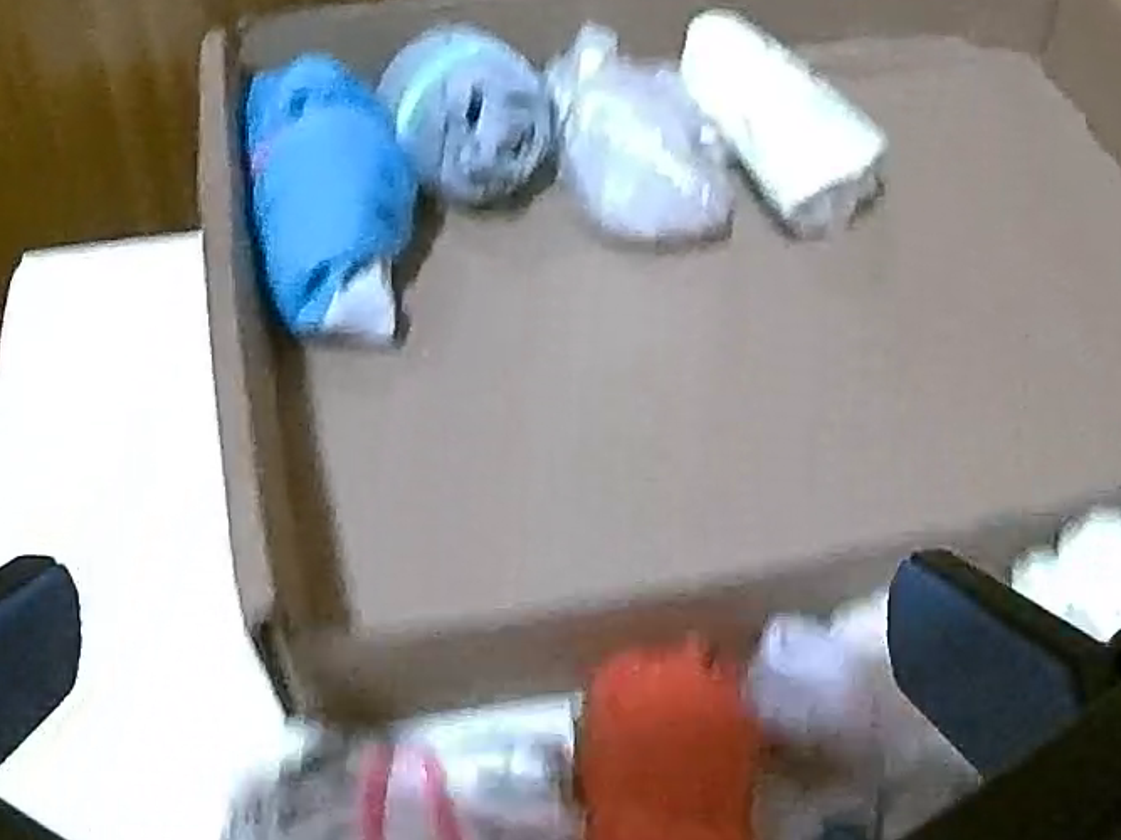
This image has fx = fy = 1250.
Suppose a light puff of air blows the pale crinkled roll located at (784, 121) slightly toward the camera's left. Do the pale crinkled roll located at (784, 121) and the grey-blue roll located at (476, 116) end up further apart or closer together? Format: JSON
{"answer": "closer together"}
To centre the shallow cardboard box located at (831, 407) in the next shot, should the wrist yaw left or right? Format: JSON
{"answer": "right"}
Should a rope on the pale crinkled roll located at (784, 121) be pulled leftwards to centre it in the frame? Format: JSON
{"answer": "yes"}
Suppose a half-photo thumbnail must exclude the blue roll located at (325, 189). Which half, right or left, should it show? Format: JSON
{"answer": "right"}
